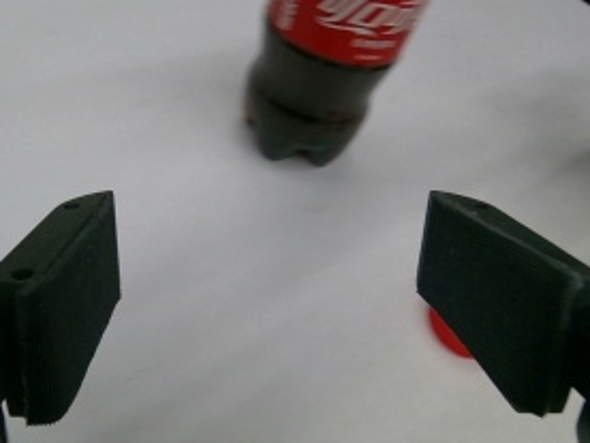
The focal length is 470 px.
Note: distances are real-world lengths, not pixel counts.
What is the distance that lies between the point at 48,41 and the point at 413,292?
22.7 centimetres

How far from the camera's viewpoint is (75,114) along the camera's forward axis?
214 millimetres

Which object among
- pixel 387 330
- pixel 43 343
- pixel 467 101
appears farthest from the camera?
pixel 467 101

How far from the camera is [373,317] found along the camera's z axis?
0.201 metres

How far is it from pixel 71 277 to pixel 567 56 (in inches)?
16.90

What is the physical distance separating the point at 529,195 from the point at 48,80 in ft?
0.881

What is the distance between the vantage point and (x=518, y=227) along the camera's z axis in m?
0.092

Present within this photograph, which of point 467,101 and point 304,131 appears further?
point 467,101

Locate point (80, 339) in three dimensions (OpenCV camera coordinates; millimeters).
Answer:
(-39, 21, 80)

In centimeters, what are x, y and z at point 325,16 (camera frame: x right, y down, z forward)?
(1.1, -7.7, 17.6)

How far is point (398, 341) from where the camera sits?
19.9 cm

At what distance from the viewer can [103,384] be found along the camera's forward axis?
153 mm

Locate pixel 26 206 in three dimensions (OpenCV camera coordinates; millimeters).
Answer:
(-111, -6, 179)

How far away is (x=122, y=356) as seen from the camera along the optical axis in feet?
0.524

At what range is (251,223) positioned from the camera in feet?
0.686

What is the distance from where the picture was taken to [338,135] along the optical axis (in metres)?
0.226

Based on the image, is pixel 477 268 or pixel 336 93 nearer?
pixel 477 268

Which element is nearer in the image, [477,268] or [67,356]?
[67,356]

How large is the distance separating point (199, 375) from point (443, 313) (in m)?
0.096

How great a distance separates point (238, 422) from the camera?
0.160m

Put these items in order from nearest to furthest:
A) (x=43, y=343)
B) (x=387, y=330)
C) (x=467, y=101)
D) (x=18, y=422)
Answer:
(x=43, y=343)
(x=18, y=422)
(x=387, y=330)
(x=467, y=101)

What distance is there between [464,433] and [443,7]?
0.325 meters

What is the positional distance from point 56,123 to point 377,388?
183 mm
